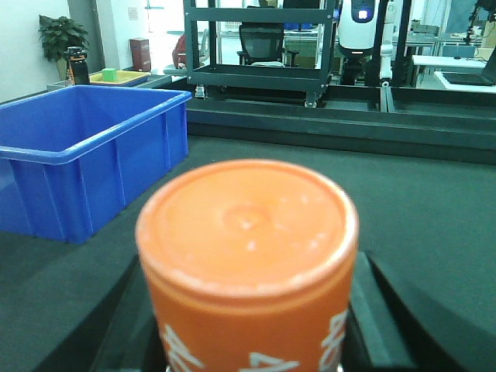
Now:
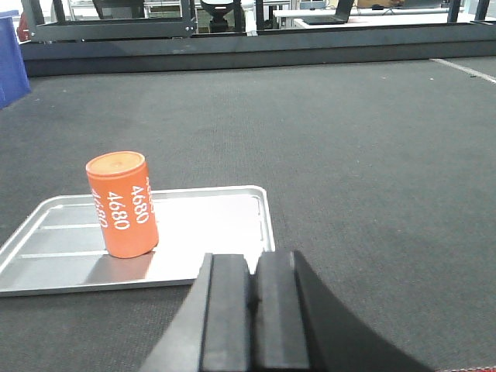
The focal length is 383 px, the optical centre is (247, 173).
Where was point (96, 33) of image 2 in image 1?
[240, 82]
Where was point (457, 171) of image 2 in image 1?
out of view
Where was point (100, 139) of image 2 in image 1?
hidden
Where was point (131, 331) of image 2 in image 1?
out of view
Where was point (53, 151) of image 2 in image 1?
hidden
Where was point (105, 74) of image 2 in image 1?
[245, 141]
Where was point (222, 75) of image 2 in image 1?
[351, 161]
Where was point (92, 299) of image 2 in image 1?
out of view
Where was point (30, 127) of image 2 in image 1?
hidden
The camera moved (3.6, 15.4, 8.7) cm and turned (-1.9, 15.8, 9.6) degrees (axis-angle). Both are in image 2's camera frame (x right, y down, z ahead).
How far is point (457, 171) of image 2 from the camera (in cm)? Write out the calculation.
Same point in image 1: out of view, so can't triangulate
Estimated depth ≈ 45.0 cm
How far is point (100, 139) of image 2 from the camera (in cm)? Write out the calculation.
Same point in image 1: hidden, so can't triangulate
Estimated depth ≈ 59.2 cm
